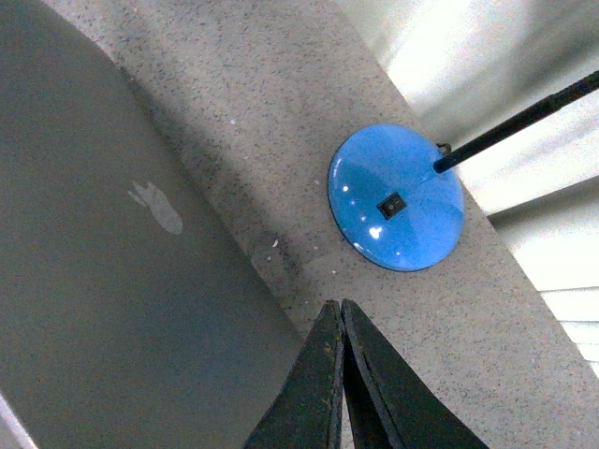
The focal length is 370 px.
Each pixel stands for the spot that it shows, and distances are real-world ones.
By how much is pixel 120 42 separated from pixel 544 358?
0.47 meters

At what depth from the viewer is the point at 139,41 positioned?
0.998ft

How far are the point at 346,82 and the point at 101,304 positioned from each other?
0.33m

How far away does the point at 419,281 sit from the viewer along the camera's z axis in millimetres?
334

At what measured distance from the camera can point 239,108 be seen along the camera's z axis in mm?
318

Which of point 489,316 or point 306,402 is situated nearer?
point 306,402

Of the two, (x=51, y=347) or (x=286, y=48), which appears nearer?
(x=51, y=347)

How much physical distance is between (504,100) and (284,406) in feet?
1.24

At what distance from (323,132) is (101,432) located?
0.30 metres

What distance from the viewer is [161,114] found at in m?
0.29

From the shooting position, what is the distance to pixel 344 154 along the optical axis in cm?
33.0

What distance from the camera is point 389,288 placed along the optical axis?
32.1 cm

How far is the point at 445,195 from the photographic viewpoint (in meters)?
0.34

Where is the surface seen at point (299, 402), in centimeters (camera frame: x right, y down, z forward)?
(0.0, 3.0, 6.4)

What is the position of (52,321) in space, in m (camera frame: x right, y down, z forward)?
(-0.061, 0.023, 0.091)

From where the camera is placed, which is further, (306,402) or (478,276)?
(478,276)

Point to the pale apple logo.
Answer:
[154,206]

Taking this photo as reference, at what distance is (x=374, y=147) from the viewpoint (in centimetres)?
33.4
